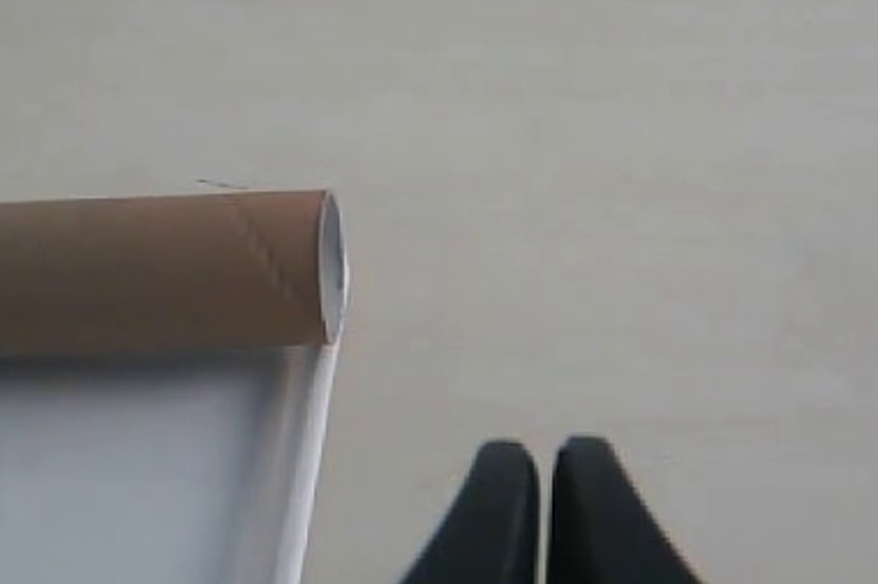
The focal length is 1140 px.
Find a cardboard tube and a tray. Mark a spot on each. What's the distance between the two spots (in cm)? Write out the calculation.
Cardboard tube: at (58, 278), depth ~ 34.3 cm
Tray: at (63, 543), depth ~ 32.6 cm
Gap in the image plane ~ 7.5 cm
Depth gap = 34.3 - 32.6 = 1.7 cm
Total distance = sqrt(gap in the image plane**2 + depth gap**2) = sqrt(7.5**2 + 1.7**2) = 7.7 cm
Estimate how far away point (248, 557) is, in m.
0.323
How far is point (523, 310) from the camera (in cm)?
41.0
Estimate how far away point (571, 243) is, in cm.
44.2
